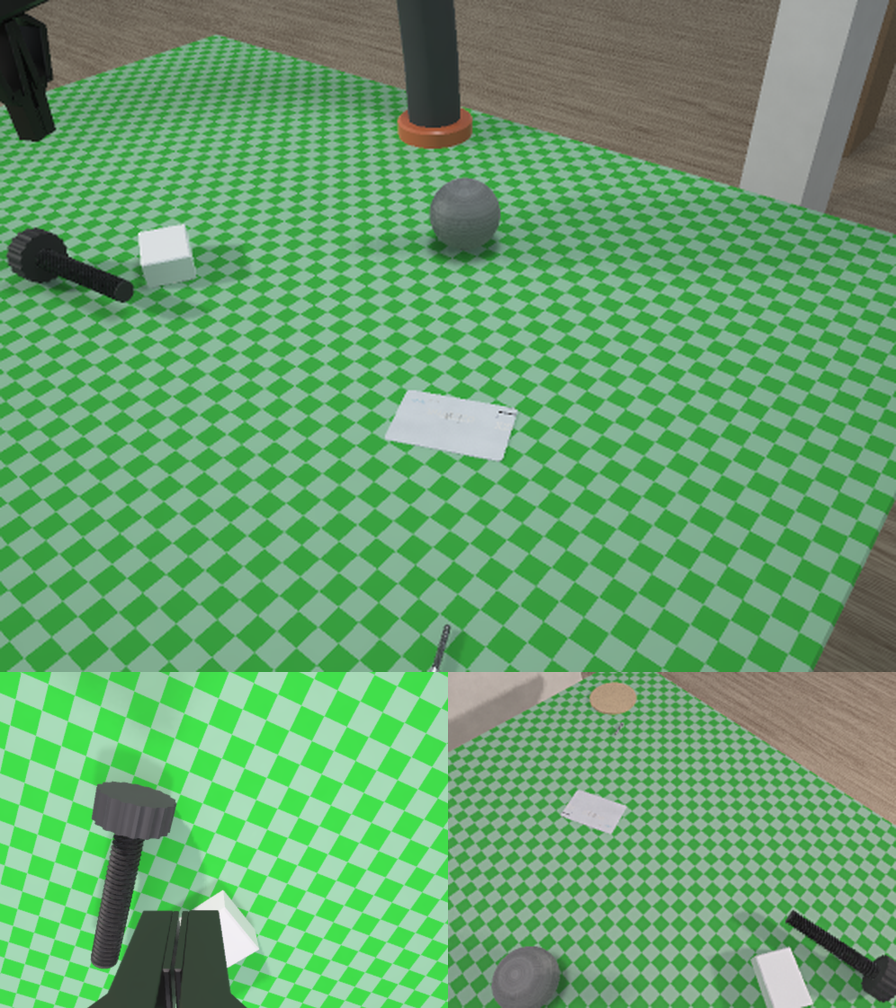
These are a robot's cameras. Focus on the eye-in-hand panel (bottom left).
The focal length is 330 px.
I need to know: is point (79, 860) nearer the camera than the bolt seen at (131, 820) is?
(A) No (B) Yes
(A)
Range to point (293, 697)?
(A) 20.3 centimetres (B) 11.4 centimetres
(A)
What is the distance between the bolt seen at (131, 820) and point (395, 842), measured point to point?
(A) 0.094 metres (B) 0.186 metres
(B)
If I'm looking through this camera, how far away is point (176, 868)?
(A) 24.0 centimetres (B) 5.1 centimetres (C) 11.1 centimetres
(A)
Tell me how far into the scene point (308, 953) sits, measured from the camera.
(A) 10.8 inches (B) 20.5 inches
(A)
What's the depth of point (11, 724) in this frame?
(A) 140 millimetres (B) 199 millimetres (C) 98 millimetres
(B)
